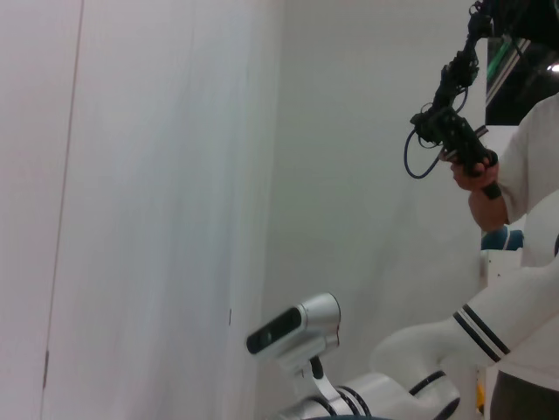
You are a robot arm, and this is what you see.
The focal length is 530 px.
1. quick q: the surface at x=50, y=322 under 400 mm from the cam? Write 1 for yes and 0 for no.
0
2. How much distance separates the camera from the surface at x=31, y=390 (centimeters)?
60.1 cm
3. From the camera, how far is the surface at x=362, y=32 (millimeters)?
1701 mm
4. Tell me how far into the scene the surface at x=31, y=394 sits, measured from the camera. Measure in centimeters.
60.3 cm
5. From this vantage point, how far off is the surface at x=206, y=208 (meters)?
1.092 m
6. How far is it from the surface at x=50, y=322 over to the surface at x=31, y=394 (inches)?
3.1 in
